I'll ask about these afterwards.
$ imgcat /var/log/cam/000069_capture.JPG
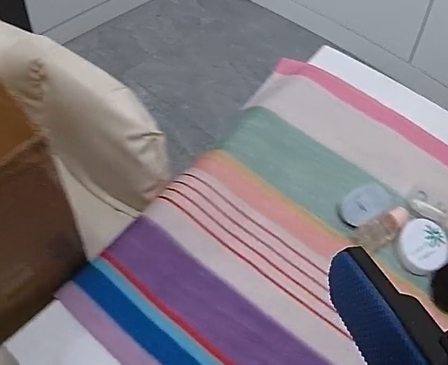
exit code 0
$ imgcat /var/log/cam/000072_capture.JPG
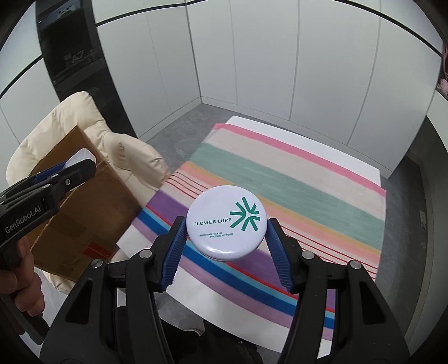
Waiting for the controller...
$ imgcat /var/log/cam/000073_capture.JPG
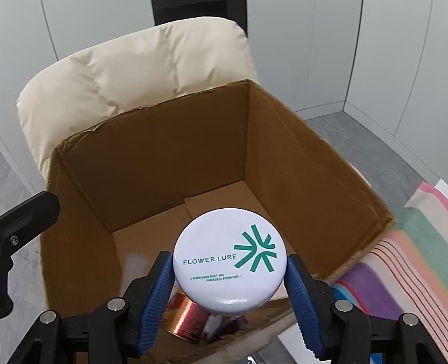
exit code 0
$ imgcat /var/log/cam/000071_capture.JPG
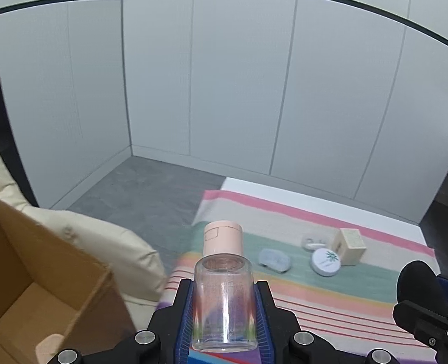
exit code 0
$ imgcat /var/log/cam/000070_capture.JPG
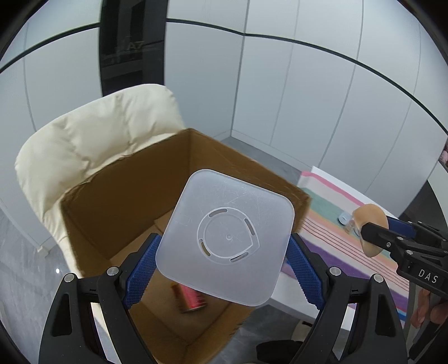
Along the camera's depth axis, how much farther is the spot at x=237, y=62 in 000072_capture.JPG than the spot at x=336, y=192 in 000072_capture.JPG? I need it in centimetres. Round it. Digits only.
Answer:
70
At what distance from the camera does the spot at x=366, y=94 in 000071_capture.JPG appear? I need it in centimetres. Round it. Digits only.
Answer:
97
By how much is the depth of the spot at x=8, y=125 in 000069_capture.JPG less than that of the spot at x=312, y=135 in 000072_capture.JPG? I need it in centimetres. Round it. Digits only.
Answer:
83
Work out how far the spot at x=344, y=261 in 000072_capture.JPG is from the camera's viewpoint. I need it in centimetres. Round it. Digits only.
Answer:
25
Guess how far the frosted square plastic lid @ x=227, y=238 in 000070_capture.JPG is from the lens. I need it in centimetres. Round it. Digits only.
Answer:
11
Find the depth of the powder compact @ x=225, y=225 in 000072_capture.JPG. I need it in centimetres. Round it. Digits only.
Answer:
11
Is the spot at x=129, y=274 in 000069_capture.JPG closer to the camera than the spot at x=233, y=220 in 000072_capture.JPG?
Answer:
no
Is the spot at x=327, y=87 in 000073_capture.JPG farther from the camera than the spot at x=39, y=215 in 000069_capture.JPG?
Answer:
yes
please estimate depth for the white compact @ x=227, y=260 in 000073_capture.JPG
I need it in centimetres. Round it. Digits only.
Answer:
11
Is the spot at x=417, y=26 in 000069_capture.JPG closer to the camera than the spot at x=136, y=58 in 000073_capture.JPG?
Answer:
no
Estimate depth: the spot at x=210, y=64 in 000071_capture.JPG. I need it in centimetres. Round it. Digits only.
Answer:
116
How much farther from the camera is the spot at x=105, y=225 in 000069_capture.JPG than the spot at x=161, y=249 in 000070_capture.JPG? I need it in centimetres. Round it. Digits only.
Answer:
33
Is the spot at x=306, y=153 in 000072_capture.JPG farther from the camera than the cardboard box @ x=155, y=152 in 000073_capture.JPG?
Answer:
yes
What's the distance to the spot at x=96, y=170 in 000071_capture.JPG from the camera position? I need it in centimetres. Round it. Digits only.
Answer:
134
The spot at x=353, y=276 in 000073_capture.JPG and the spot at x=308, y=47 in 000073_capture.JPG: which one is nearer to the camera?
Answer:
spot at x=353, y=276 in 000073_capture.JPG
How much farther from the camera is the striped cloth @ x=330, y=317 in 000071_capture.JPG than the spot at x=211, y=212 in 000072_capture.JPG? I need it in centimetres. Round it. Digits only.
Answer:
23
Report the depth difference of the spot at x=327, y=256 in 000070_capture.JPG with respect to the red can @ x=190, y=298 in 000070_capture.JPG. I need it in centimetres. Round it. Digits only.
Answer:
9
